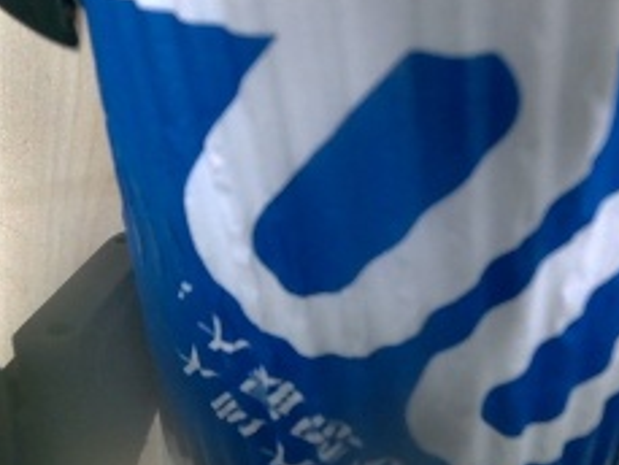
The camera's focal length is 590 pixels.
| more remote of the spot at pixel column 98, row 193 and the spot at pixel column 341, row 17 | the spot at pixel column 98, row 193 |
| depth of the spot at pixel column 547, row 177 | 4.4 cm |
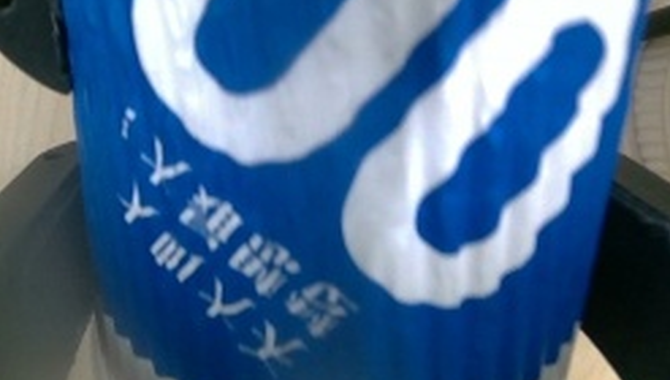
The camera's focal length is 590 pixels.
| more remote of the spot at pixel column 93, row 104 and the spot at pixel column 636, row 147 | the spot at pixel column 636, row 147 |
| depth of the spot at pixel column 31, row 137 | 18.2 cm |
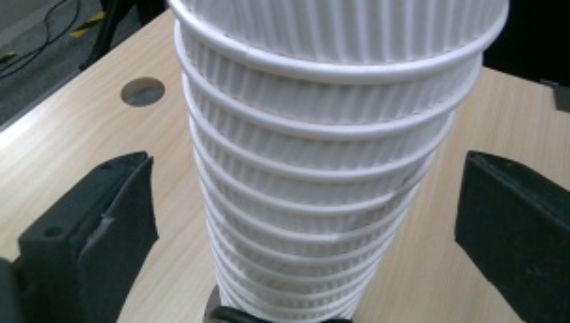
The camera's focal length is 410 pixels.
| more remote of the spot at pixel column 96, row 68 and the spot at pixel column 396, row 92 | the spot at pixel column 96, row 68 |
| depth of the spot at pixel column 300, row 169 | 8.0 cm |
